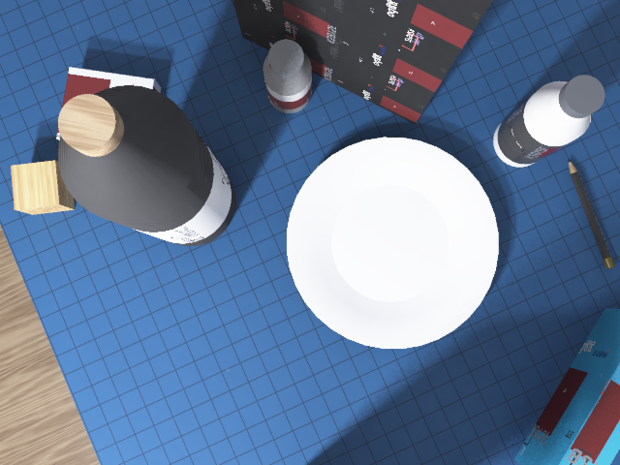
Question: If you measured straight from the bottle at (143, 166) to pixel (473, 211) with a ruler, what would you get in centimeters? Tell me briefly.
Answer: Estimated: 35.6 centimetres.

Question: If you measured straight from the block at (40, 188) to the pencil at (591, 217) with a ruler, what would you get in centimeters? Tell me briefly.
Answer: Estimated: 51.9 centimetres.

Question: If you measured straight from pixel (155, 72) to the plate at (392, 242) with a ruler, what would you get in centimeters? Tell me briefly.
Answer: Estimated: 28.8 centimetres.

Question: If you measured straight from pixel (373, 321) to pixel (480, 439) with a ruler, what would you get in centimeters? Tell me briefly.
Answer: Estimated: 15.2 centimetres.

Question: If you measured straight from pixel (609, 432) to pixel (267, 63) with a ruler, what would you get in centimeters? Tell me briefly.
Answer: Estimated: 42.1 centimetres.

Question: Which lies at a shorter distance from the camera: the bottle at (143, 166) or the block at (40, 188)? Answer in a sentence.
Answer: The bottle is closest.

